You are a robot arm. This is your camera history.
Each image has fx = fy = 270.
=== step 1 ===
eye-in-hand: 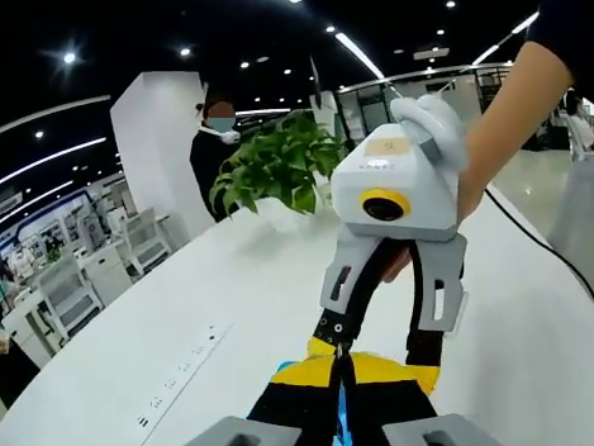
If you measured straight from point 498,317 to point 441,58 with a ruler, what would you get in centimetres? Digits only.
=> 630.0
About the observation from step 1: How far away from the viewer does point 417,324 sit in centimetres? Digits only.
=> 13.9
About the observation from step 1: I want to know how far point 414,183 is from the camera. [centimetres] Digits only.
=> 12.1
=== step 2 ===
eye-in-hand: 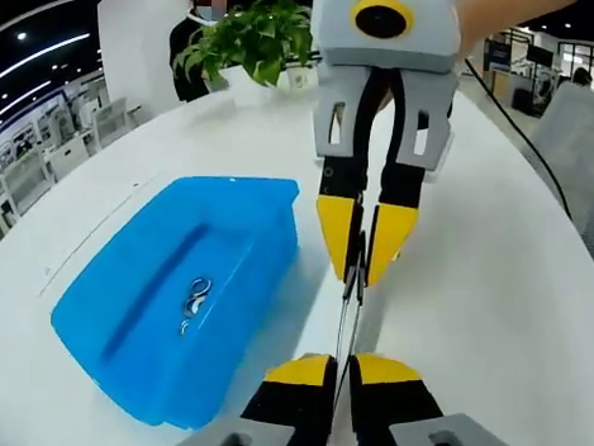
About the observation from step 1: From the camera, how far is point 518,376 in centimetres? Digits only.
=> 16.0
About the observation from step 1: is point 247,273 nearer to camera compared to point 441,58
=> yes
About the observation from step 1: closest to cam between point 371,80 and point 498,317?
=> point 498,317
